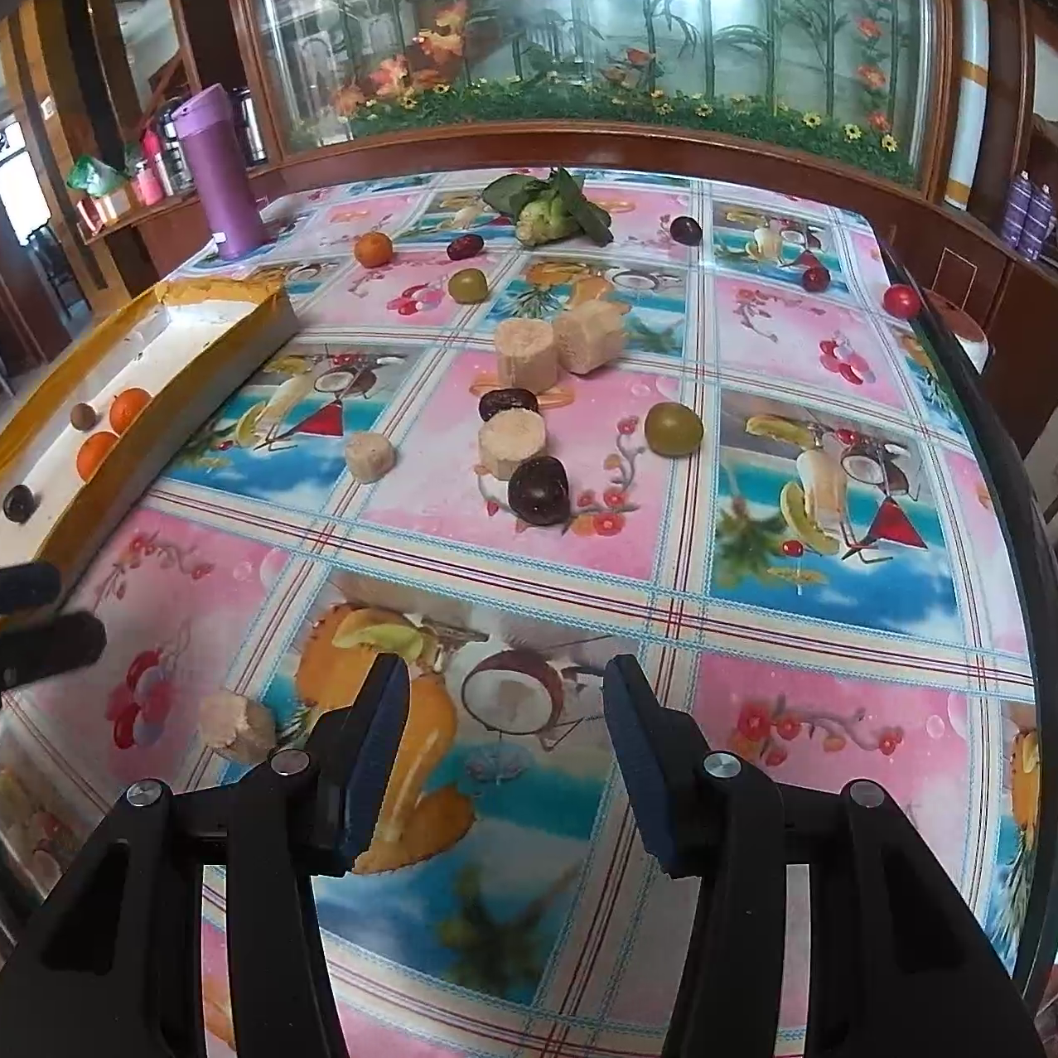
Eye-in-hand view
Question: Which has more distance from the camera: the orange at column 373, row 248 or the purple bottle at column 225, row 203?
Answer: purple bottle

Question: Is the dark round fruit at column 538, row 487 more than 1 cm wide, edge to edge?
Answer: yep

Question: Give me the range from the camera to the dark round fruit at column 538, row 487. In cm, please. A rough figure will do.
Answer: 19

